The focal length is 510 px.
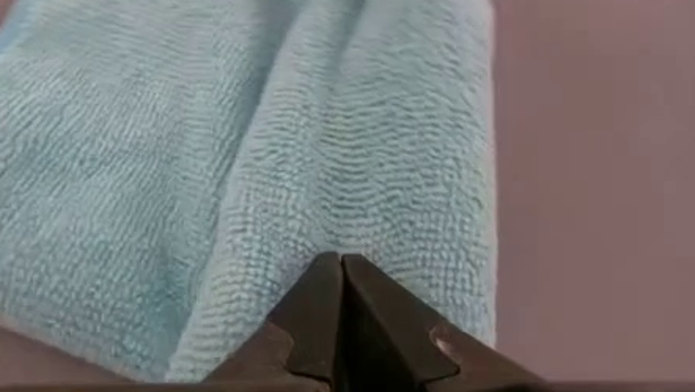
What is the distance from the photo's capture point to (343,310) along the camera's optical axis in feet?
0.28

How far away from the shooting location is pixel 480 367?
0.207ft

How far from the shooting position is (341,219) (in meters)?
0.11

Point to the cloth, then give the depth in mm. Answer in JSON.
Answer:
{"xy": [365, 203], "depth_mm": 111}

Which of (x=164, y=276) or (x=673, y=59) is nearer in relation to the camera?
(x=164, y=276)

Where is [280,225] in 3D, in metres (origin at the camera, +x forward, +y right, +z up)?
(0.108, -0.014, -0.006)

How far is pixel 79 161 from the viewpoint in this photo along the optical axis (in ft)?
0.40

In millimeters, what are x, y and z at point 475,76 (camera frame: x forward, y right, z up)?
(123, 30, 28)

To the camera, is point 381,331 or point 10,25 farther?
point 10,25

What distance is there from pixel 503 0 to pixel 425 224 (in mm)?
148

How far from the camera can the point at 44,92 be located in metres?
0.12

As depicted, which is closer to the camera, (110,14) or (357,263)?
(357,263)

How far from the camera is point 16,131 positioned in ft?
0.39

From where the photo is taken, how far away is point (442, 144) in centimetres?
11.6

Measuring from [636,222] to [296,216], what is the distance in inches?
5.45

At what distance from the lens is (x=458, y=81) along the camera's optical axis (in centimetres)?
12.2

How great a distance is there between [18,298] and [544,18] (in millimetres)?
216

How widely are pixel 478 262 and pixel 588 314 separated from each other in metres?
0.08
